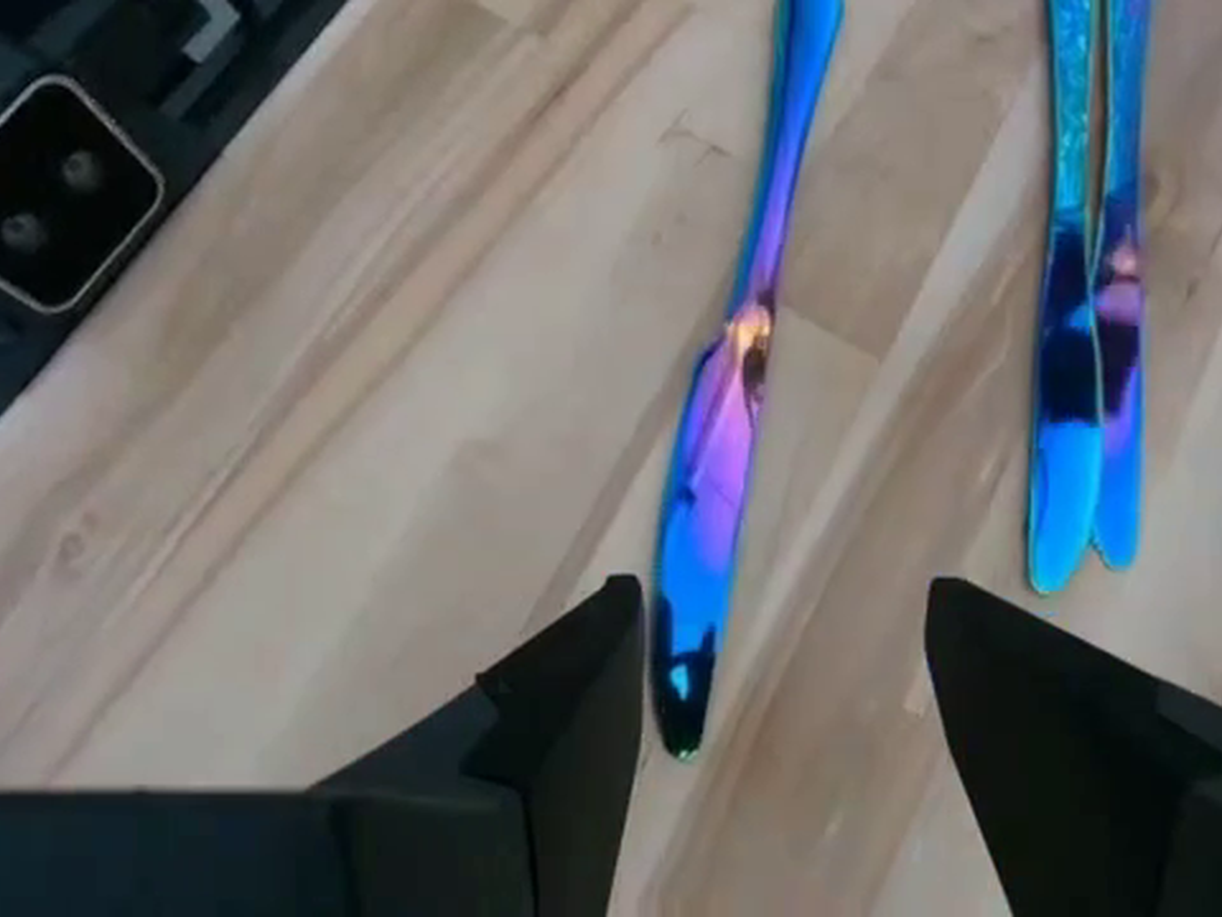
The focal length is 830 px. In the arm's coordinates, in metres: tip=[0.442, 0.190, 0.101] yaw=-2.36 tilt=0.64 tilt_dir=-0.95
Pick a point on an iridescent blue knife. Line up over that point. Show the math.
Iridescent blue knife: at (706, 495)
Going straight down, the gripper lands at: (701, 647)
Error right in the picture ≈ 0.001 m
Error up in the picture ≈ 0.038 m
Picture right, in the arm's axes = (cos(yaw), sin(yaw)) = (cos(-2.36), sin(-2.36)) = (-0.710, -0.704)
Picture up, in the arm's axes = (-sin(yaw), cos(yaw)) = (0.704, -0.710)
Move = error right × picture right + error up × picture up = 0.001 × (-0.710, -0.704) + 0.038 × (0.704, -0.710) = (0.026, -0.028) m
Goal = tip + move = (0.442, 0.190) + (0.026, -0.028) = (0.468, 0.162) m
Length of the move = √(0.026² + (-0.028)²) = 0.038 m
Already lined up (within 0.02 m)? 0.038 ≥ 0.02, so no
